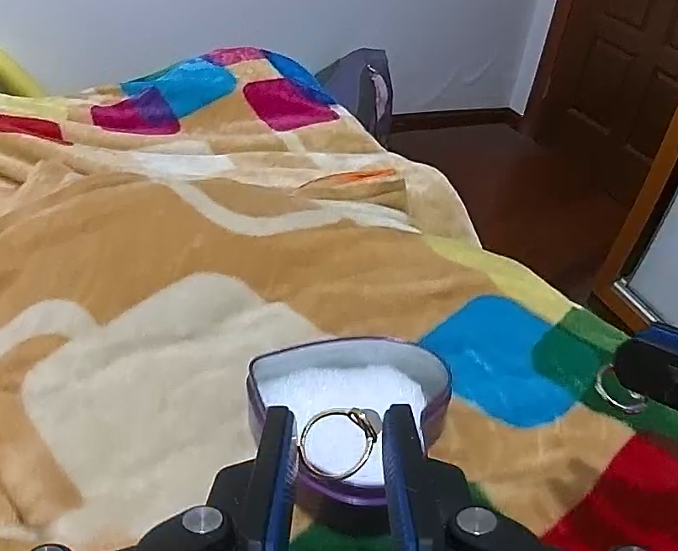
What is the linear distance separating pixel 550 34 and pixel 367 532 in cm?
215.9

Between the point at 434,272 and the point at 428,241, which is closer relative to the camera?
the point at 434,272

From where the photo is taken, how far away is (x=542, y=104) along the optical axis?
200.5 centimetres

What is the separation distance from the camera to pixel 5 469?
204 millimetres

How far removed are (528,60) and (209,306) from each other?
212.9cm

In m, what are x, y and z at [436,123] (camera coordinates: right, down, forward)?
(0.398, -0.623, 2.026)

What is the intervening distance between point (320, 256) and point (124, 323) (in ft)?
0.47

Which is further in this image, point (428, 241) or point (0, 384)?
point (428, 241)

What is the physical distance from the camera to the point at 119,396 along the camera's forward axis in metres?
0.26

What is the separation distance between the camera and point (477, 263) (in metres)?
0.38

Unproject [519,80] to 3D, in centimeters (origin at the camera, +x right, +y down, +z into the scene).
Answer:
(79.6, -87.0, 208.4)

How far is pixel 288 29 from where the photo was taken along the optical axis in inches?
57.11

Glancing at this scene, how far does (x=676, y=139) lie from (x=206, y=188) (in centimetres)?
104.4

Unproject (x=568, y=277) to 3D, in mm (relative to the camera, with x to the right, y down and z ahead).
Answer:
(666, 1, 1403)

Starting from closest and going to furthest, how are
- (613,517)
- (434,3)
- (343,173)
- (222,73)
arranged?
(613,517)
(343,173)
(222,73)
(434,3)

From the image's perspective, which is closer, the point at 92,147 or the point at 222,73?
the point at 92,147

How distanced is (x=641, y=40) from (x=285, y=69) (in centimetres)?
149.4

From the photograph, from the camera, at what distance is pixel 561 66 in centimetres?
186.1

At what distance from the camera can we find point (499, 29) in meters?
1.85

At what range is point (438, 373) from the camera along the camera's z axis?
0.836ft

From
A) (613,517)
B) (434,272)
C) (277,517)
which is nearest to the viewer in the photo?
(277,517)

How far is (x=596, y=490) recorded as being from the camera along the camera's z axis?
22.5 centimetres

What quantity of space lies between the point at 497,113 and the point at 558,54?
1.324 ft
